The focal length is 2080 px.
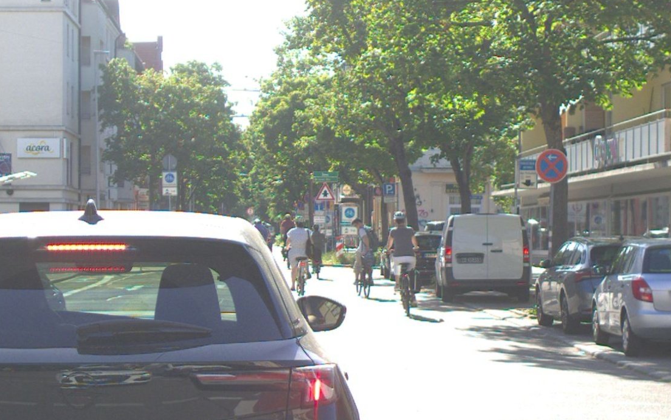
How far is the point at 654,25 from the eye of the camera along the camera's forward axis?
1381 inches

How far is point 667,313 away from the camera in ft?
86.3

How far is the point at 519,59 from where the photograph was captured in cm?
3608

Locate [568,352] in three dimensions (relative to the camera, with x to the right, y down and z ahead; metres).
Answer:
(3.13, 1.90, 28.09)

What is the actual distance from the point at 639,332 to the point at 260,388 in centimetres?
2160

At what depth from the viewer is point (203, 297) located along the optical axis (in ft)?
21.0

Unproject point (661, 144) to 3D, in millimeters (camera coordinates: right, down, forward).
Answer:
(8543, -1699, 55137)

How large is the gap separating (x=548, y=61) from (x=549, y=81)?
362 millimetres

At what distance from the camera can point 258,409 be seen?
6.25 meters

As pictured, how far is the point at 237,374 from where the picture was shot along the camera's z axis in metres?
6.18

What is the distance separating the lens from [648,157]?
5724 cm

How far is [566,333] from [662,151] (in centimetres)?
2373

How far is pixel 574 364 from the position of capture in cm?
2502

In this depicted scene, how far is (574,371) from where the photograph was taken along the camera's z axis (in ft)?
78.6

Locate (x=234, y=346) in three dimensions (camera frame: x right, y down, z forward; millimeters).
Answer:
(-316, 422, 6497)
